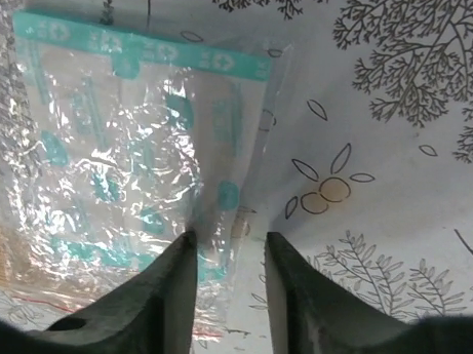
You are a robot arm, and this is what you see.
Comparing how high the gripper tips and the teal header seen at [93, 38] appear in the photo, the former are lower.
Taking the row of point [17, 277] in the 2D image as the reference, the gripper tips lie above it.
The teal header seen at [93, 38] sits 8cm from the gripper's fingertips.
